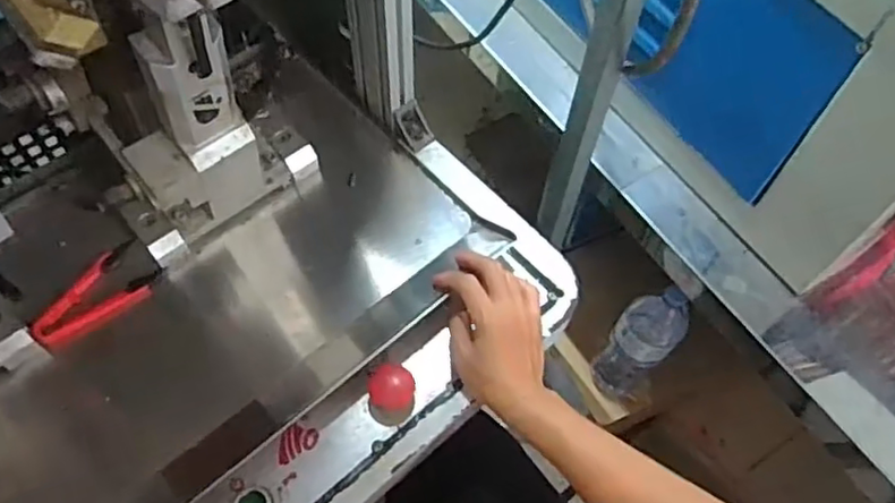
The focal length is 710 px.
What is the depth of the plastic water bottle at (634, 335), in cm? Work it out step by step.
Edge pixels: (680, 289), (598, 388)
Real size ≈ 20.7 cm
Size in the image = √((680 − 598)² + (388 − 289)²) = 129 px
Depth = focal length × real size / size in the image = 710 × 20.7 / 129 = 113.9 cm
